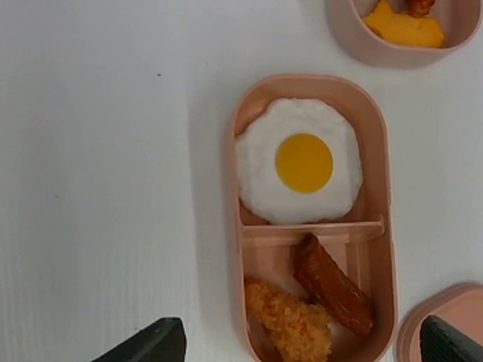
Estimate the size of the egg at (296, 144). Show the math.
Physical size ≈ 8.2 cm
Opposite edges: (292, 99), (305, 222)
Size in the image = √((305 − 292)² + (222 − 99)²) = 124 px
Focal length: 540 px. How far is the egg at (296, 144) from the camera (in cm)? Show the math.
Distance = focal length × physical size ÷ size in the image = 540 × 8.2 ÷ 124 = 35.7 cm
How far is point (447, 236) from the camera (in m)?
0.41
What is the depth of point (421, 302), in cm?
39.8
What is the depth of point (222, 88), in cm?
35.6
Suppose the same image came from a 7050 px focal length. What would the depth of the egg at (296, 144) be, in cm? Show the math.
Distance = focal length × physical size ÷ size in the image = 7050 × 8.2 ÷ 124 = 466.2 cm
